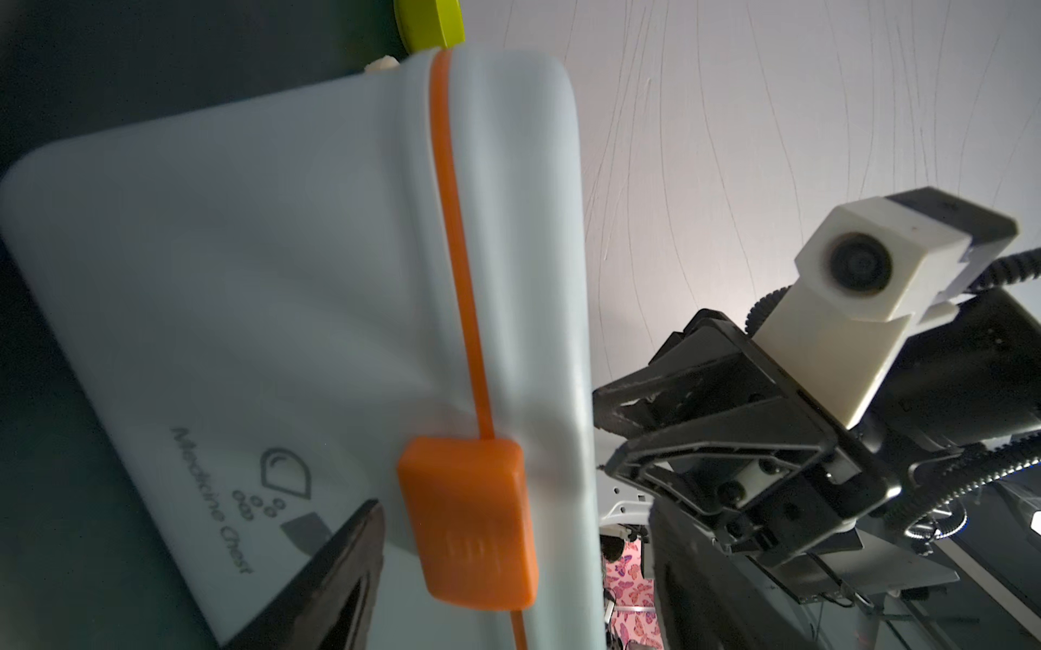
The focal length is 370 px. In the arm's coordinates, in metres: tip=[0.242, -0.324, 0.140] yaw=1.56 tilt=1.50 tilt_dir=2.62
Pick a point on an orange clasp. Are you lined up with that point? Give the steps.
Orange clasp: at (467, 500)
Where the gripper would land if lowered straight down: (95, 530)
Error right in the picture ~ -0.007 m (measured in the arm's xy plane; from this camera angle, the point appears right of the landing spot)
Error up in the picture ~ 0.004 m
Picture right, in the arm's axes = (cos(yaw), sin(yaw)) = (cos(1.56), sin(1.56)) = (0.011, 1.000)
Picture up, in the arm's axes = (-sin(yaw), cos(yaw)) = (-1.000, 0.011)
Move = error right * picture right + error up * picture up = -0.007 * (0.011, 1.000) + 0.004 * (-1.000, 0.011) = (-0.004, -0.007) m
New position = tip + move = (0.242, -0.324) + (-0.004, -0.007) = (0.238, -0.331) m
Length of the move = sqrt((-0.004)**2 + (-0.007)**2) = 0.008 m
Lined up (within 0.02 m)? 0.008 < 0.02, so yes
